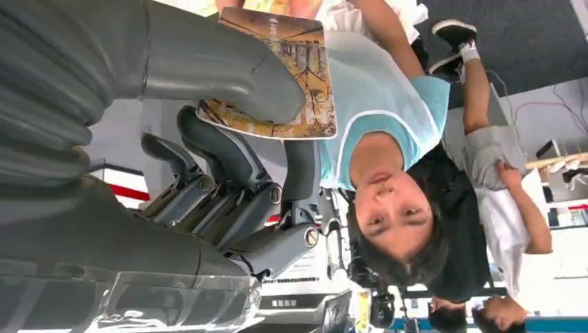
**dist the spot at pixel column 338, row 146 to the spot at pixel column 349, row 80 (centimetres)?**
16.8 centimetres

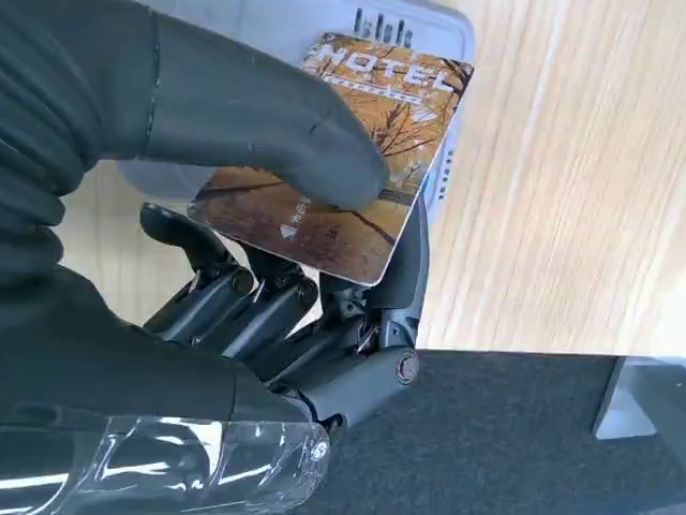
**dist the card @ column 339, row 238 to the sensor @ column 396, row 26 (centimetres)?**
9.8 centimetres

